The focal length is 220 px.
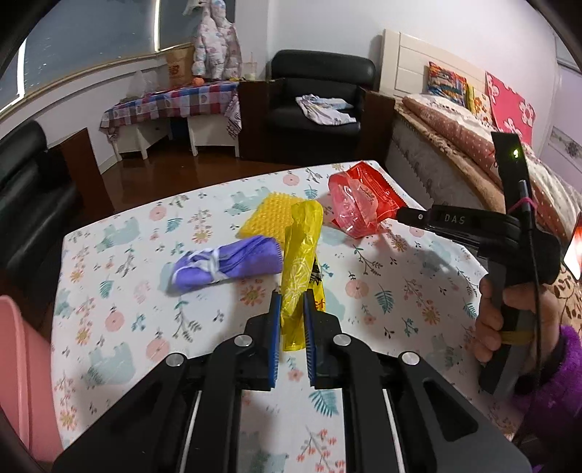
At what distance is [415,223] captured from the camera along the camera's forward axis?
0.681 feet

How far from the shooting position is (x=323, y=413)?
11.8 cm

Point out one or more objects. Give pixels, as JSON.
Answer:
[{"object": "purple fuzzy sleeve", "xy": [560, 382]}]

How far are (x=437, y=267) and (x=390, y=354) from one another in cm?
12.4

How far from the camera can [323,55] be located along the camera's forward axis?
4.136ft

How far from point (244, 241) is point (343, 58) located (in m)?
1.78

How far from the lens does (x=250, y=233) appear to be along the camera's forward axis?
0.736 ft

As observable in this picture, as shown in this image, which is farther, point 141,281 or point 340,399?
point 141,281

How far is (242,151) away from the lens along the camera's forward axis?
4.473ft

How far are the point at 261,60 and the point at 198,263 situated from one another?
1.89 m

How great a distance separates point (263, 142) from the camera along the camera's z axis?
128.5cm

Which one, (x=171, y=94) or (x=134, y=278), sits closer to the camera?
(x=134, y=278)

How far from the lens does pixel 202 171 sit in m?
1.31

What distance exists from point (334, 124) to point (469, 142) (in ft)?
2.49

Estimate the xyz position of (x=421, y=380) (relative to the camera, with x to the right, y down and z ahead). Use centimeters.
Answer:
(4.0, 4.4, 5.1)

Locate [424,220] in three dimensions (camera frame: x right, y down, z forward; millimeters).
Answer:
(130, -19, 194)

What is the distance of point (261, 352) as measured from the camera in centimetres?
7.6

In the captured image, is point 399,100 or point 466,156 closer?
point 466,156
